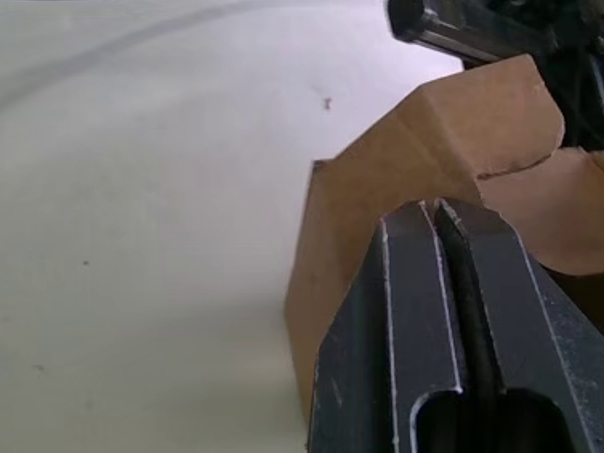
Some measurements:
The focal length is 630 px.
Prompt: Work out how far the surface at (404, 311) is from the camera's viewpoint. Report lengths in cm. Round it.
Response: 7 cm

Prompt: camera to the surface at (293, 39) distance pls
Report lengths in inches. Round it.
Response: 9 in

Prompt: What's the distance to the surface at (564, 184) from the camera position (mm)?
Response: 113 mm

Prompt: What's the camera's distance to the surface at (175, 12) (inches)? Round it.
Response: 9 in

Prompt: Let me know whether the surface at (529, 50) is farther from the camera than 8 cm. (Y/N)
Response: Y

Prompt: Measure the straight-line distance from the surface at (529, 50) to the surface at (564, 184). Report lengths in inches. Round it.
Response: 2 in

